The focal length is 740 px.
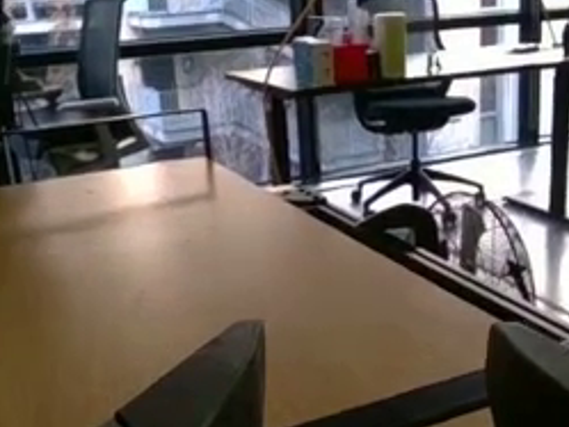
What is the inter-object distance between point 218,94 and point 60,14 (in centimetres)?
81.9

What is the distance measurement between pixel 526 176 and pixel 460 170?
35.9 centimetres

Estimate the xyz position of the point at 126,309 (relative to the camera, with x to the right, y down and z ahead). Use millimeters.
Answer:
(-60, 37, 285)

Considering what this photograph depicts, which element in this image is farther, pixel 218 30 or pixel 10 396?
pixel 218 30

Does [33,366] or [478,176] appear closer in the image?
[33,366]

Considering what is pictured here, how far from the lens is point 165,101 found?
366.9cm

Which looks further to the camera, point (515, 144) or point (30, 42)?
point (515, 144)

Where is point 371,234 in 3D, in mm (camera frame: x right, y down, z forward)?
(86, 20, 723)

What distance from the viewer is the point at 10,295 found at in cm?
30.9

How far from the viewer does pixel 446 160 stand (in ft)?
13.74

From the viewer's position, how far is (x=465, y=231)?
2170 millimetres

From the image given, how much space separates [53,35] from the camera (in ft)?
11.33

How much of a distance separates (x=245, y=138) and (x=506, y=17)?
1757mm

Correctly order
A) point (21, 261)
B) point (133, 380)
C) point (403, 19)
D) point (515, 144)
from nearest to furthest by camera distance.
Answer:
point (133, 380) → point (21, 261) → point (403, 19) → point (515, 144)

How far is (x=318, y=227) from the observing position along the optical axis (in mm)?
367

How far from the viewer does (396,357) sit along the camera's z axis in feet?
0.74

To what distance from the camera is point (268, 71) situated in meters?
2.82

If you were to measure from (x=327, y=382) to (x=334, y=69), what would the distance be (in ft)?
7.76

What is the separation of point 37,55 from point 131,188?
3232 millimetres

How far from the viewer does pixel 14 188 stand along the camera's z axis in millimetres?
486

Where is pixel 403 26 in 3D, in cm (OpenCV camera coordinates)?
(41.5, -64.9, 256.5)

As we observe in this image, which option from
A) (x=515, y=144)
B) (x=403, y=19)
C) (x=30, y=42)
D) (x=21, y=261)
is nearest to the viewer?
(x=21, y=261)

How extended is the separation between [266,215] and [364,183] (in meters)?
3.44
